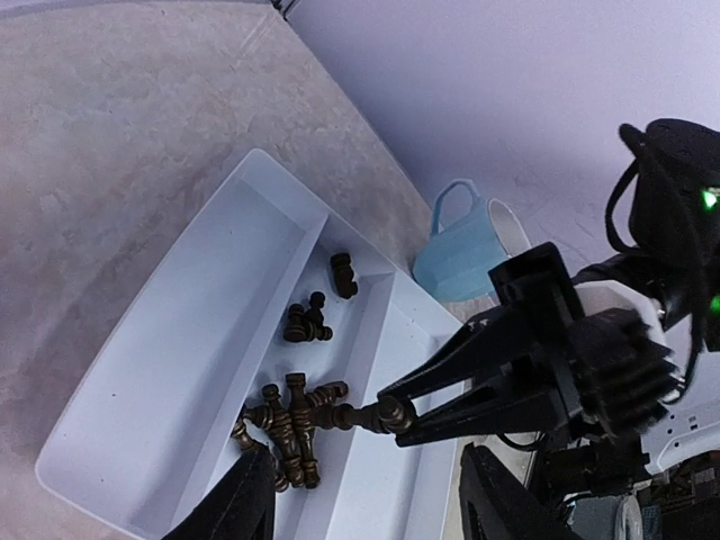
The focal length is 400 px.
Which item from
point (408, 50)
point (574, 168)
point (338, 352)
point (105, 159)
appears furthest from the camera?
point (408, 50)

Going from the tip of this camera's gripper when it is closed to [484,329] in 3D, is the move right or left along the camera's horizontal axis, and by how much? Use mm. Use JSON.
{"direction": "right", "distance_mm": 53}

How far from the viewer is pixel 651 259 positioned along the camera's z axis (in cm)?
17.4

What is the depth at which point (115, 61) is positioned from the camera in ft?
0.863

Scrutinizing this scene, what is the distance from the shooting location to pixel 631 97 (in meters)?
0.381

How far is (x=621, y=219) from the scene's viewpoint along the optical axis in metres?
0.458

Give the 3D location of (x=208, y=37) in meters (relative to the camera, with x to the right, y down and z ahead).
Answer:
(-0.164, -0.251, 0.356)

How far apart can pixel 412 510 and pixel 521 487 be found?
0.271 metres

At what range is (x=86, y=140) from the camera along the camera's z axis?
0.737 feet

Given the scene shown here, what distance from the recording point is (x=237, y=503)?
0.068 m

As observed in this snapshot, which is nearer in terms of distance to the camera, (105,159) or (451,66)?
(105,159)

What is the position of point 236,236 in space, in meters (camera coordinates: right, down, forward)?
(-0.093, -0.025, 0.287)

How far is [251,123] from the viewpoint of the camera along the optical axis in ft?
1.146

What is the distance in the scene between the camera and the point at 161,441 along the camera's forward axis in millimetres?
192

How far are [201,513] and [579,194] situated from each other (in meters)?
0.544

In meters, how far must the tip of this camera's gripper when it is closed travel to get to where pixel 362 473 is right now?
0.209

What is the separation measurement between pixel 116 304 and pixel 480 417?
20.9 centimetres

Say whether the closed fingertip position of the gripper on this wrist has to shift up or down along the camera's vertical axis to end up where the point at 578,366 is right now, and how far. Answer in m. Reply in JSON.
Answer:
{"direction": "up", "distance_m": 0.024}

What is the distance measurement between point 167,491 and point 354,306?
0.696 feet

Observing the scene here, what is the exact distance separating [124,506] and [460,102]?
55.7cm

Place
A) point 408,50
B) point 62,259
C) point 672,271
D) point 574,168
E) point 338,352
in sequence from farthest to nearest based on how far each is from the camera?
point 408,50 > point 574,168 > point 338,352 > point 62,259 > point 672,271

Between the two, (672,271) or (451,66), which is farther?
(451,66)

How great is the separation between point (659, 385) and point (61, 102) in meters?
0.367

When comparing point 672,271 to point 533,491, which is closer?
point 672,271

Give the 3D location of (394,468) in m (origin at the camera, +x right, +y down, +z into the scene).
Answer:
(0.027, 0.162, 0.297)

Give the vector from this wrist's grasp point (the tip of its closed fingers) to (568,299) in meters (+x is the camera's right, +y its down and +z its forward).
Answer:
(0.090, -0.038, 0.064)

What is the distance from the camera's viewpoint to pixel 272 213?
319 mm
